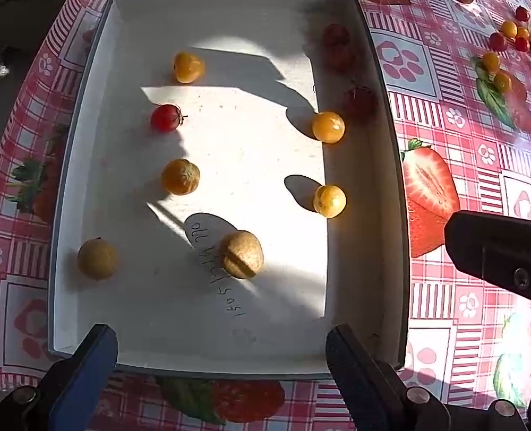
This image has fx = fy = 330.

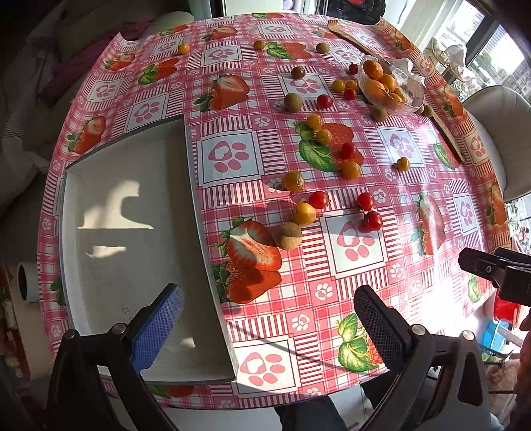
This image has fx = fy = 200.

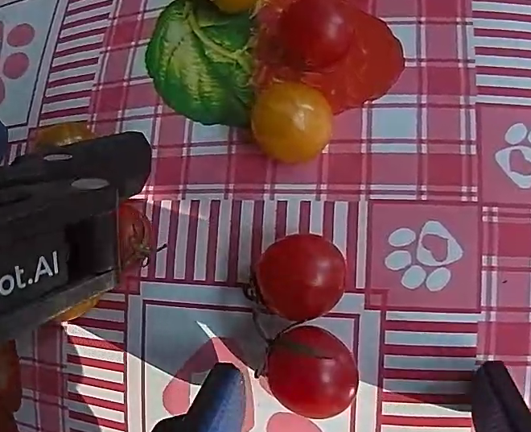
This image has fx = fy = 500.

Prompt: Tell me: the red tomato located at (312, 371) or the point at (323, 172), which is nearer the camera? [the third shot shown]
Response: the red tomato located at (312, 371)

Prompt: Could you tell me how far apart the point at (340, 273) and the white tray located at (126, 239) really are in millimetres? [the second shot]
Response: 250 mm

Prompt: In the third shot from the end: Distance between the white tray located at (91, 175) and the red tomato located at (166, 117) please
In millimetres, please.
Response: 70 mm

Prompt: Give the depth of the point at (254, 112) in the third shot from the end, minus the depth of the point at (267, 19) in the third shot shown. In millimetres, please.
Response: 76 mm

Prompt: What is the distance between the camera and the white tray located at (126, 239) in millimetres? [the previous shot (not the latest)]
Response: 202 mm

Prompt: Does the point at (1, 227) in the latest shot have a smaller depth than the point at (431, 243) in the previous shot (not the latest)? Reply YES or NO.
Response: YES

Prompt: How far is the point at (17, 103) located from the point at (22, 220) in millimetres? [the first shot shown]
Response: 85 mm

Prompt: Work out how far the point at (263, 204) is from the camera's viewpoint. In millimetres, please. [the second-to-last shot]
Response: 222 mm

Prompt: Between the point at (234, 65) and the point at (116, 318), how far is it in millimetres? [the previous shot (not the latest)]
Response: 421 mm

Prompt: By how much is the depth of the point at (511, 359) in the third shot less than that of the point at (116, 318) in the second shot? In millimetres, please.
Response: 68 mm

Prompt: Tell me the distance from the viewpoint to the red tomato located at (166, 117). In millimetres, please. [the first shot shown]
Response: 206 mm

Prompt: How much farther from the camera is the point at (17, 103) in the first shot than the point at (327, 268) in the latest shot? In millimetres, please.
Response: 51 mm

